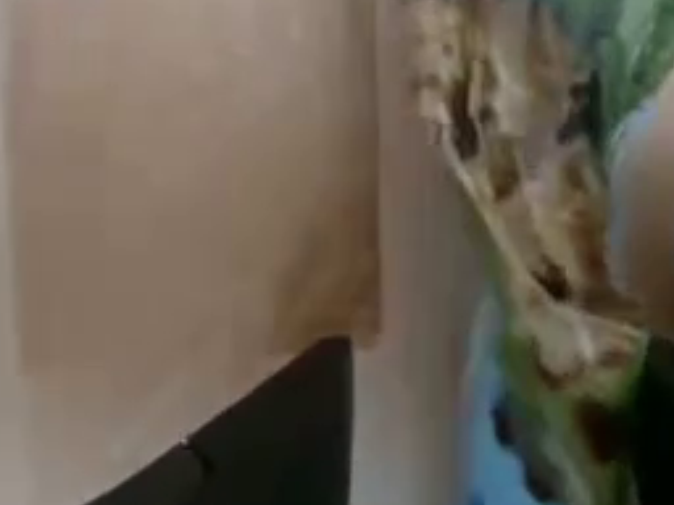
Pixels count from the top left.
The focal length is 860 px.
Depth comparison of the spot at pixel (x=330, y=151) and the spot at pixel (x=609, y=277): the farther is the spot at pixel (x=330, y=151).
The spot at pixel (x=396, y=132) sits 4.4 in from the camera.
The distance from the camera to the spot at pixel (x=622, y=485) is 3.6 in.
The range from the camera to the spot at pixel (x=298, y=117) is 4.3 in.
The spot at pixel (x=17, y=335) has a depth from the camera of 4.3 in.
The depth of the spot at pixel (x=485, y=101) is 3.6 in.
